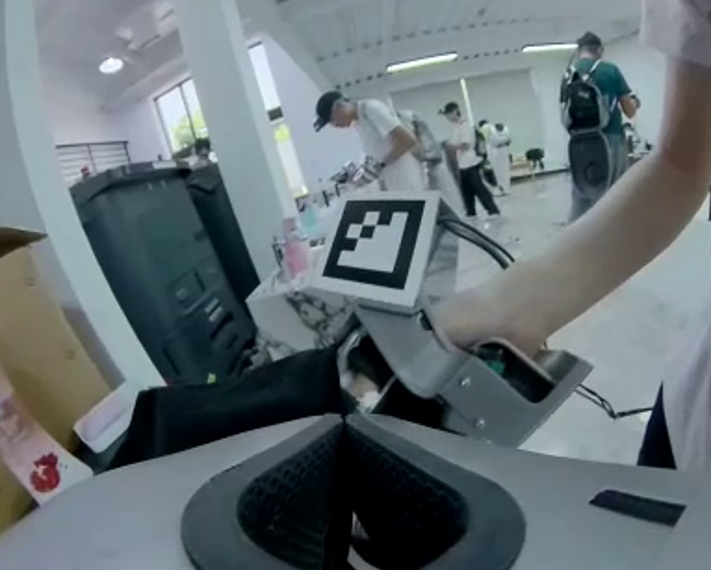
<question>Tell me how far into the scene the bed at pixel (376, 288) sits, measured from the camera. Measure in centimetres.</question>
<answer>Not in this picture.</answer>
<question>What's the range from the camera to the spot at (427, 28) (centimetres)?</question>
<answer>312.7</answer>
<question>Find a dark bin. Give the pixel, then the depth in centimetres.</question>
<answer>(171, 270), 88.3 centimetres</answer>
